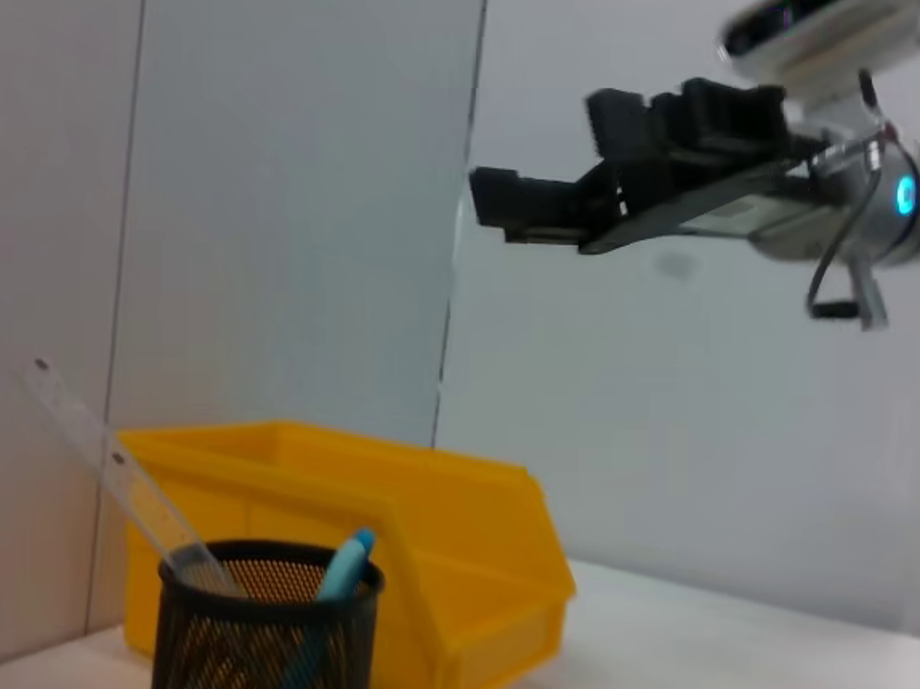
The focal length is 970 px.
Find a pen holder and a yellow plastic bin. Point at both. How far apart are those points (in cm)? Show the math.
Pen holder: at (276, 662), depth ≈ 32.7 cm
Yellow plastic bin: at (468, 555), depth ≈ 55.8 cm
Difference in the image plane ≈ 7.8 cm
Depth difference = 55.8 − 32.7 = 23.1 cm
Total distance = √(difference in the image plane² + depth difference²) = √(7.8² + 23.1²) = 24.4 cm
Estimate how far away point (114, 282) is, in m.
0.55
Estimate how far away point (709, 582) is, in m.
0.81
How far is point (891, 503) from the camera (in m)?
0.75
